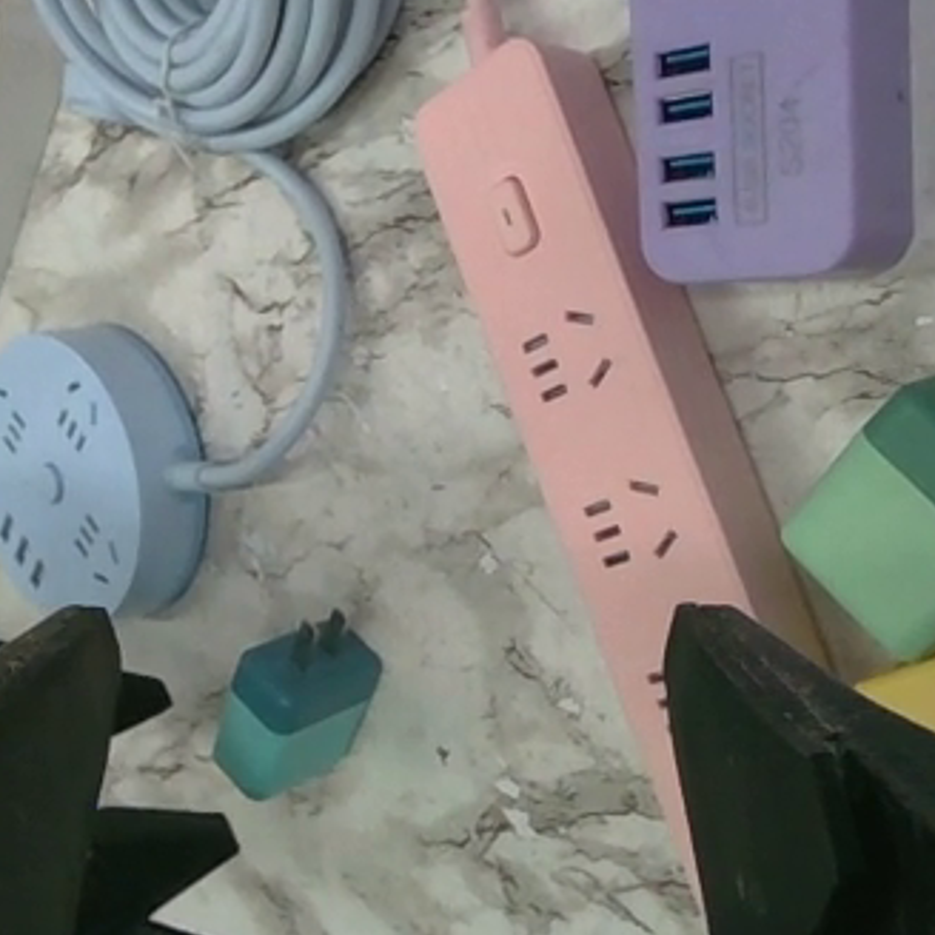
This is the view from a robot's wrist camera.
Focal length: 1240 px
[request] Pulled directly away from the camera, would the hub lead the way ahead of the purple power strip at (765, 29)?
[reply] yes
[request] If this photo were rotated a quarter turn counterclockwise, would the pink strip at (602, 440) end up above or below the hub?
[reply] above
[request] Suppose someone stood far beyond both objects, looking straight back toward the camera. Which would be nearer to them, the purple power strip at (765, 29) or the teal plug?
[reply] the teal plug
[request] For a person standing where the camera is and facing the same way, which hand, right or left, is farther from the teal plug?
[reply] right
[request] To push the hub toward the teal plug, should I put my hand on the right or left side of the hub, as seen from the camera?
[reply] left
[request] Would a line sliding down from the top of the photo reach the hub before the teal plug?
[reply] yes
